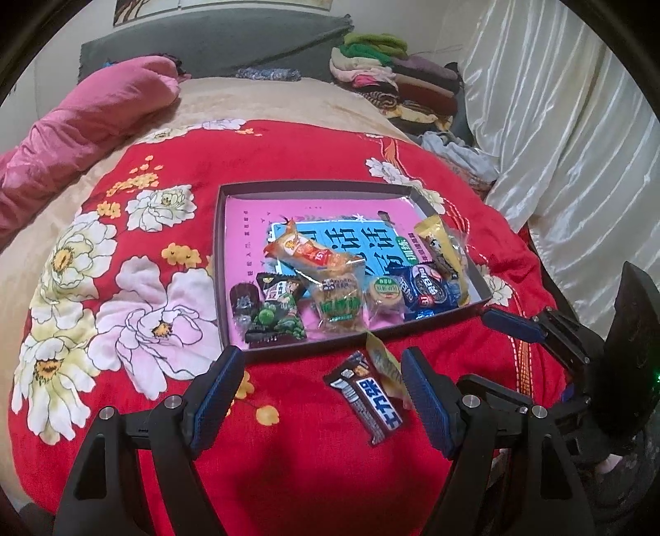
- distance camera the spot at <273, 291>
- 0.21 m
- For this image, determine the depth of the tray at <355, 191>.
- 0.37 m
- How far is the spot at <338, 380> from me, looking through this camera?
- 0.20 m
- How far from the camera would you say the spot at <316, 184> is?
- 0.34 m
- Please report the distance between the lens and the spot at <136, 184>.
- 0.30 m
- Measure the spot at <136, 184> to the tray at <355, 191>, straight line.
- 0.35 m
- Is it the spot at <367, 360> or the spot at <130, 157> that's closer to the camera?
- The spot at <367, 360>
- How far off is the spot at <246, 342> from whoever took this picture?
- 0.20 m
